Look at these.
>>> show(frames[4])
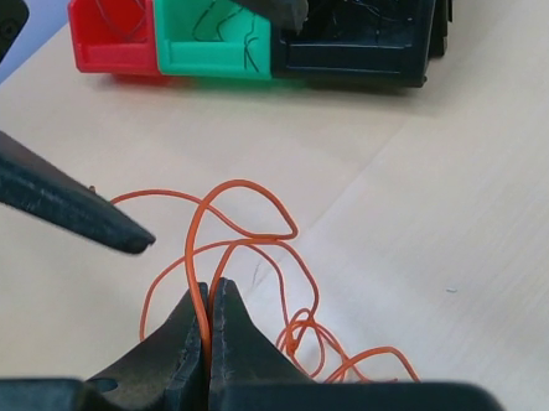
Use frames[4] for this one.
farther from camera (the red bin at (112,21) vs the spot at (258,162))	red bin at (112,21)
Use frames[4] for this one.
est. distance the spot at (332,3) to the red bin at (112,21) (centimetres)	24.8
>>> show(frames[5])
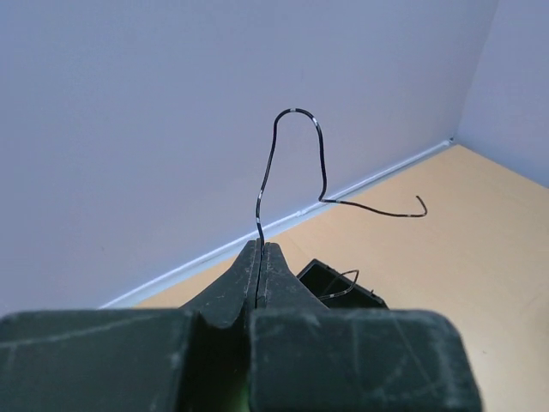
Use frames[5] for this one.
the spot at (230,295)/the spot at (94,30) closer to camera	spot at (230,295)
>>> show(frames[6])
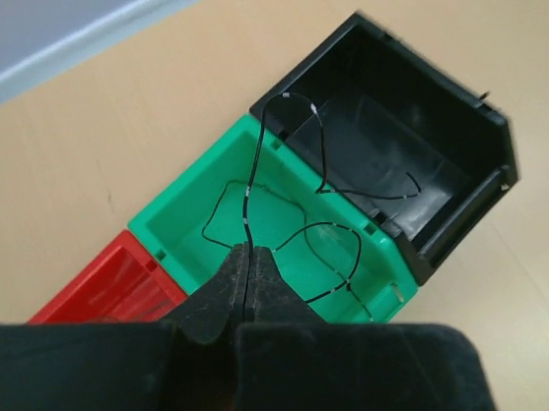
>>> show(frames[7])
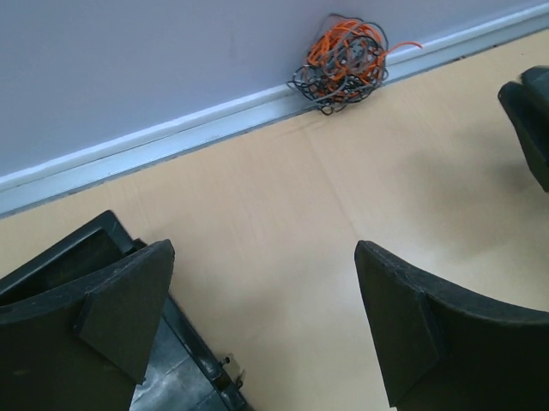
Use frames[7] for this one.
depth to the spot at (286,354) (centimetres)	25.7
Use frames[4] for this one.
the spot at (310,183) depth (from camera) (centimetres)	36.1
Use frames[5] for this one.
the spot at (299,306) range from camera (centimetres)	7.8
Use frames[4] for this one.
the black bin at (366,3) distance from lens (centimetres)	42.5
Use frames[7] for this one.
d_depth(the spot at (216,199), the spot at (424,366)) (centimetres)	20.9
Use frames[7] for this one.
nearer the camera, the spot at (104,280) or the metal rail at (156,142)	spot at (104,280)
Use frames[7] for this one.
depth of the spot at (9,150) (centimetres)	27.0
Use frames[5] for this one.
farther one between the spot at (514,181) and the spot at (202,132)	spot at (514,181)
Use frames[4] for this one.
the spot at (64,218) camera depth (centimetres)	10.4
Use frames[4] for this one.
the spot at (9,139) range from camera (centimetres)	12.0
